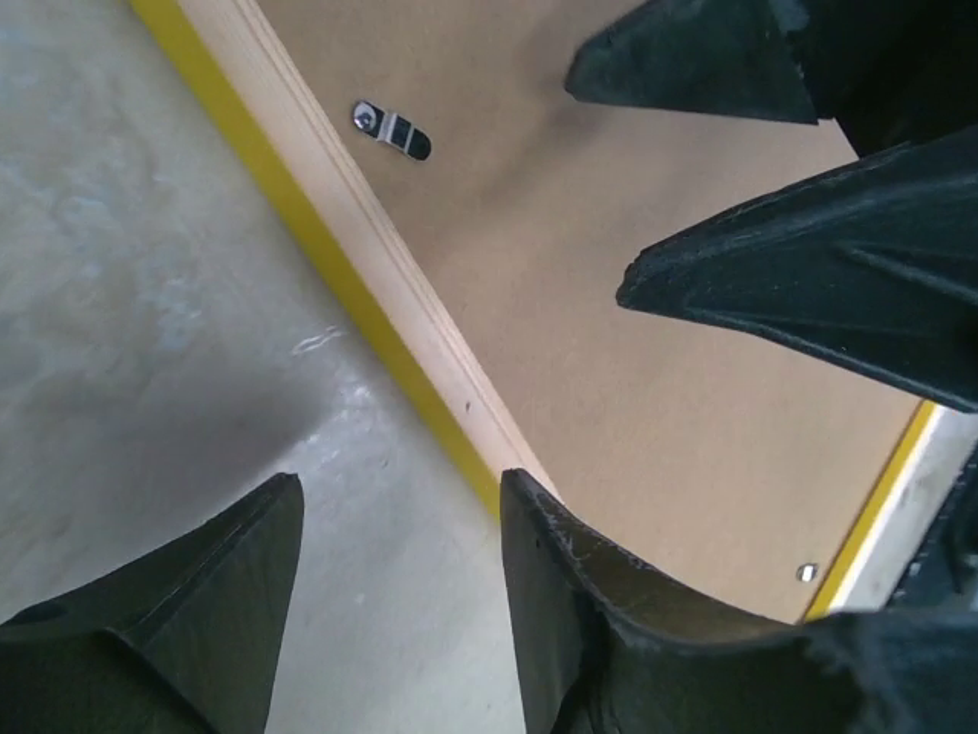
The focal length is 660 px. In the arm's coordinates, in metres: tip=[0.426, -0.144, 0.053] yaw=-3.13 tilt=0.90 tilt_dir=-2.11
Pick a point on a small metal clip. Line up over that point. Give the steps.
Small metal clip: pixel (379, 123)
Where the gripper would land: (335, 455)
Offset right in the picture ≈ 0.009 m
Offset up in the picture ≈ 0.086 m
Picture right, in the arm's axes = (cos(yaw), sin(yaw)) = (cos(-3.13), sin(-3.13)) = (-1.000, -0.012)
Picture up, in the arm's axes = (-sin(yaw), cos(yaw)) = (0.012, -1.000)
Move = offset right × picture right + offset up × picture up = 0.009 × (-1.000, -0.012) + 0.086 × (0.012, -1.000) = (-0.008, -0.086) m
Goal = tip + move = (0.426, -0.144) + (-0.008, -0.086) = (0.418, -0.230) m
Length of the move = √((-0.008)² + (-0.086)²) = 0.086 m
Lined up already (within 0.02 m)? 0.086 ≥ 0.02, so no
